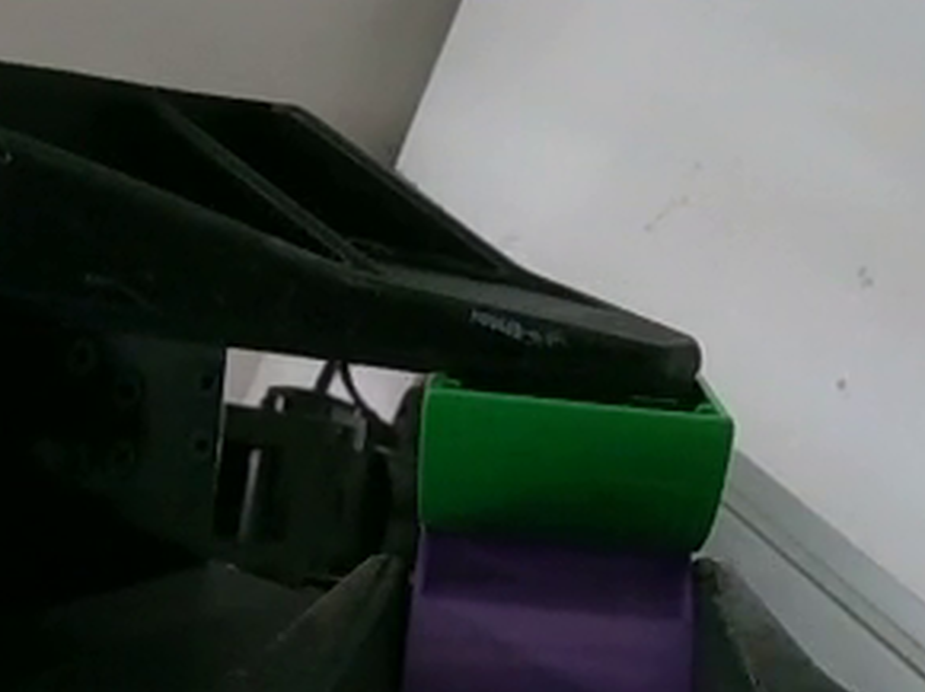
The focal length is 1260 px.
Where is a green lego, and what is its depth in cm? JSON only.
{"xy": [518, 467], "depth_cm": 13.5}
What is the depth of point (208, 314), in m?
0.130
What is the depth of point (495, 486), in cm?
13.6
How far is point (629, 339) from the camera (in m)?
0.142
